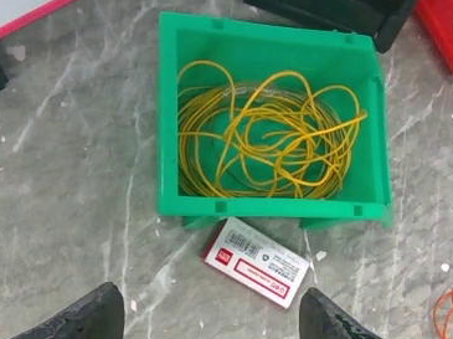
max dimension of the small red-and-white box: 7 cm
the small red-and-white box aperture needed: 4 cm
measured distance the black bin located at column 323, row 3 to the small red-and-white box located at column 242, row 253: 20 cm
